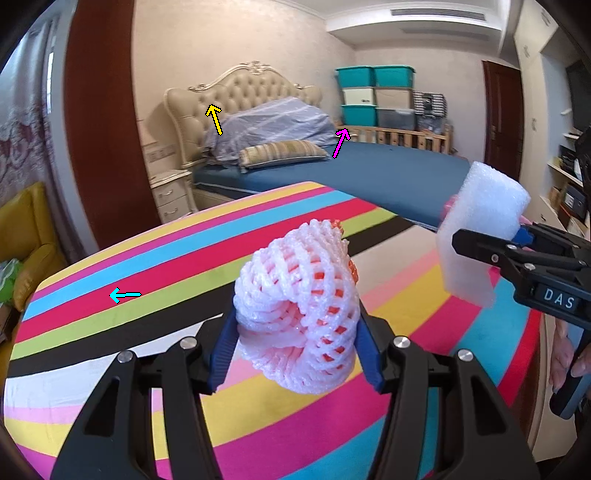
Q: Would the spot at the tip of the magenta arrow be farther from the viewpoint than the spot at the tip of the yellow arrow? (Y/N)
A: Y.
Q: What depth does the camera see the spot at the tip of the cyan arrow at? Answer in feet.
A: 0.8 feet.
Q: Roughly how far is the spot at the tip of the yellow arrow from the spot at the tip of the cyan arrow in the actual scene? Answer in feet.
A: 6.7 feet.
